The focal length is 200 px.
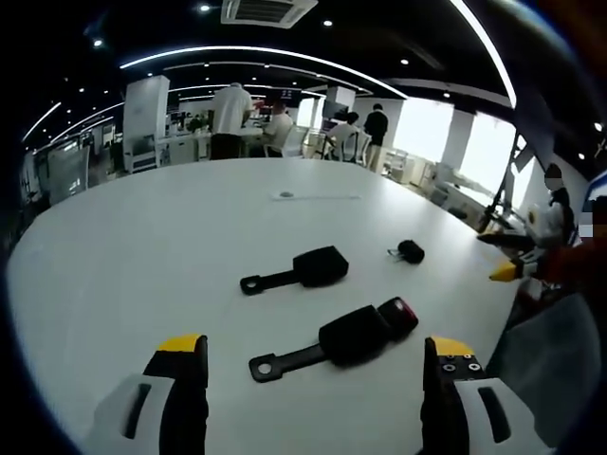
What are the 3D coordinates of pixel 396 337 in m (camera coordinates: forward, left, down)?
(0.230, -0.111, 0.126)

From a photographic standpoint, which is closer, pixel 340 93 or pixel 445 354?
pixel 445 354

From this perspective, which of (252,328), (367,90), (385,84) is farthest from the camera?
(367,90)

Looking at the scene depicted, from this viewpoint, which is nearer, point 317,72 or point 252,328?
point 252,328

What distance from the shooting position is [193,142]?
2445mm

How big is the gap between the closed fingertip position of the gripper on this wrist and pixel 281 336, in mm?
121

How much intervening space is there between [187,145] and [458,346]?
3480mm

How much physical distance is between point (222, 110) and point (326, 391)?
2840mm

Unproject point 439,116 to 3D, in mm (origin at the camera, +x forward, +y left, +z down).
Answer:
(3321, -2968, -2978)

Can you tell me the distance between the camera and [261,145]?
2.650 meters

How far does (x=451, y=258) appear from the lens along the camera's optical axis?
0.428 m

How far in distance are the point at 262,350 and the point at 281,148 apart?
2692 millimetres

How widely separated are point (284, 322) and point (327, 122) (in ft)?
13.193

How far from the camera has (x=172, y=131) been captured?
3317 mm

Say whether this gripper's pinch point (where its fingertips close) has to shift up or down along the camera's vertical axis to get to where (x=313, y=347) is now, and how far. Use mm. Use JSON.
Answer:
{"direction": "down", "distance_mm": 61}

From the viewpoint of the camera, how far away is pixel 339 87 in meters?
4.534

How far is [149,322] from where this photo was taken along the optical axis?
180 millimetres

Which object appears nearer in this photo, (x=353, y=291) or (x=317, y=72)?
(x=353, y=291)

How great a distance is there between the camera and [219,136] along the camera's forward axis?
2.165m

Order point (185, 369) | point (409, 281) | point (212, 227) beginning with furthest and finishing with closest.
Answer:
point (212, 227)
point (409, 281)
point (185, 369)

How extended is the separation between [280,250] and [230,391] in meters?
0.247

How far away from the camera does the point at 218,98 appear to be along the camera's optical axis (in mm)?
1884

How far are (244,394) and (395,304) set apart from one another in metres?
0.212

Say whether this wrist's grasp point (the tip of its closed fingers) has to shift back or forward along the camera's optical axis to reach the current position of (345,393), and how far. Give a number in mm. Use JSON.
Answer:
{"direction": "forward", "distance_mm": 49}

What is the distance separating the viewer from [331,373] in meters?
0.185

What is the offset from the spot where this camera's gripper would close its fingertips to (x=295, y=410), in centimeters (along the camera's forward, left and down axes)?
(2.8, 2.1, 10.4)

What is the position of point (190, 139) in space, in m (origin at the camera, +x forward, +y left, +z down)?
(2.386, 1.904, -1.598)
